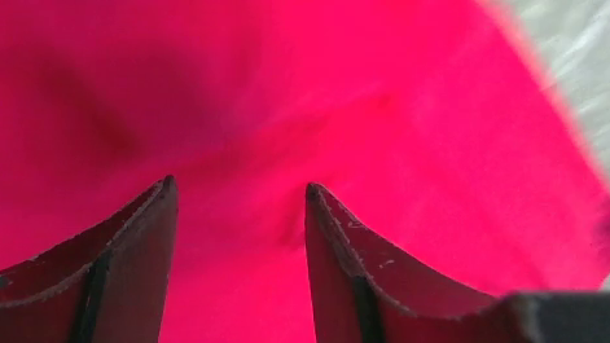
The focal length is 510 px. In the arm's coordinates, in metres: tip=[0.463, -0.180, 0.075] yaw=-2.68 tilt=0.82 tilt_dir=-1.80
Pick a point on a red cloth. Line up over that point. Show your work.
Red cloth: pixel (99, 7)
Going straight down, the gripper lands at: (170, 149)
Gap right in the picture ≈ -0.021 m
Gap up in the picture ≈ 0.052 m
Picture right, in the arm's axes = (cos(yaw), sin(yaw)) = (cos(-2.68), sin(-2.68)) = (-0.895, -0.445)
Picture up, in the arm's axes = (-sin(yaw), cos(yaw)) = (0.445, -0.895)
Move = gap right · picture right + gap up · picture up = -0.021 · (-0.895, -0.445) + 0.052 · (0.445, -0.895) = (0.042, -0.037) m
Target = tip + move = (0.463, -0.180) + (0.042, -0.037) = (0.505, -0.217) m
Length of the move = √(0.042² + (-0.037)²) = 0.056 m
Lined up before moving (within 0.02 m)? 0.056 ≥ 0.02, so no
